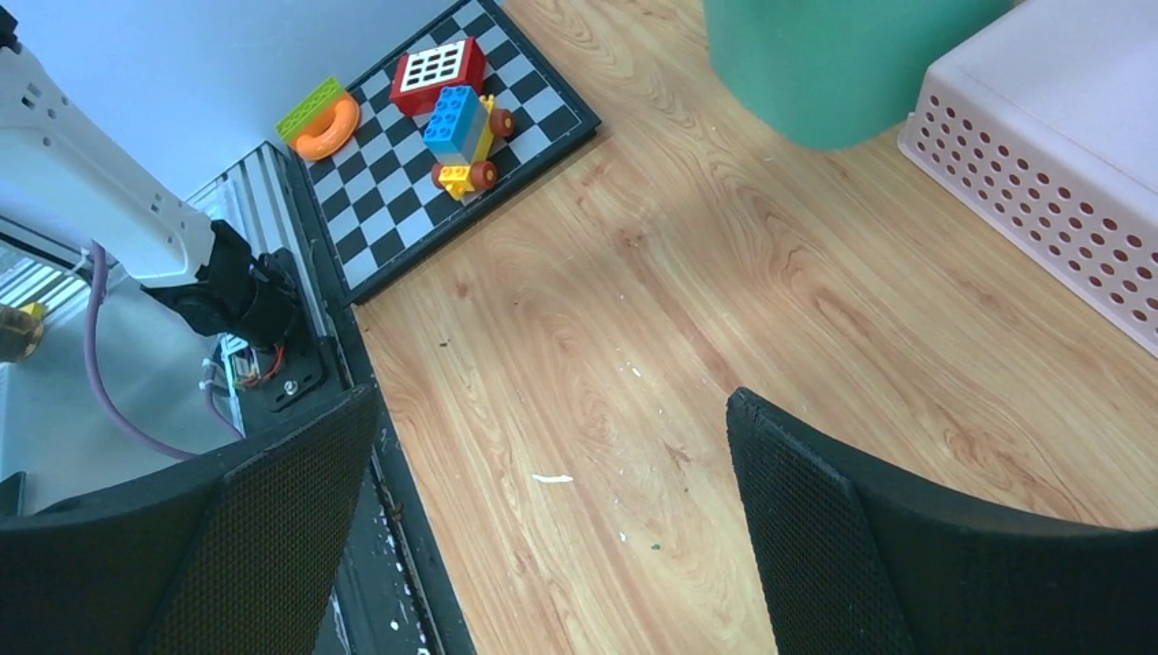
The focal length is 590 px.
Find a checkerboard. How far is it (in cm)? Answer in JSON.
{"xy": [392, 217], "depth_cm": 61.4}
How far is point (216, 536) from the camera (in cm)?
8.3
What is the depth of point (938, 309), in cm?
41.0
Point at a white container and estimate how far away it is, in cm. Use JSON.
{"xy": [1031, 128], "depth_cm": 35.3}
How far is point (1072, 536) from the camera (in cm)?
4.7
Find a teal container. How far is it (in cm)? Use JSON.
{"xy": [822, 62], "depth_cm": 43.4}
